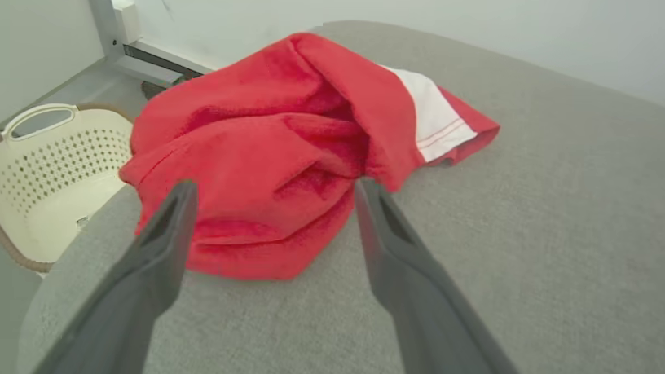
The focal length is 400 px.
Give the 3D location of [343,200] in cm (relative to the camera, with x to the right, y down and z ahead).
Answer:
(0.6, 0.8, 25.3)

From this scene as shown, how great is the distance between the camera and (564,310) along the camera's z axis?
0.24 m

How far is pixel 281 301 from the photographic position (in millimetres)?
225

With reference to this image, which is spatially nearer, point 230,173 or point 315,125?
point 230,173

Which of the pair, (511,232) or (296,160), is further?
(511,232)

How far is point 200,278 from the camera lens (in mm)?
227

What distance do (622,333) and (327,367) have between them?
0.17 meters

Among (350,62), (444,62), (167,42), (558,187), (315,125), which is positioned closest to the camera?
(315,125)

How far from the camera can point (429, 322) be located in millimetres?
73

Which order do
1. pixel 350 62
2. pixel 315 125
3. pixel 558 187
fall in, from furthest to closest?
pixel 558 187
pixel 350 62
pixel 315 125

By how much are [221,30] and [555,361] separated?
2.484 ft

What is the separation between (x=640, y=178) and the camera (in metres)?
0.33

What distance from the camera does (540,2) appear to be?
0.55m

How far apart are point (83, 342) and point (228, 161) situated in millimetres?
153

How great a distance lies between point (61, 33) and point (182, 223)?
89.9 centimetres

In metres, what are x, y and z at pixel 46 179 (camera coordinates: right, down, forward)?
(-0.517, -0.013, 0.643)

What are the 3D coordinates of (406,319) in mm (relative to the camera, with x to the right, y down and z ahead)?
(14, 25, 79)

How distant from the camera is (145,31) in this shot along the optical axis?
0.84 metres

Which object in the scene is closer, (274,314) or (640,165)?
(274,314)

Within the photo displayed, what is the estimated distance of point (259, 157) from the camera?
205 millimetres

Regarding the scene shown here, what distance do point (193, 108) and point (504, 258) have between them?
216 millimetres

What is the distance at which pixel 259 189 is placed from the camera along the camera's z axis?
19.7 centimetres

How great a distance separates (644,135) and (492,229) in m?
0.20
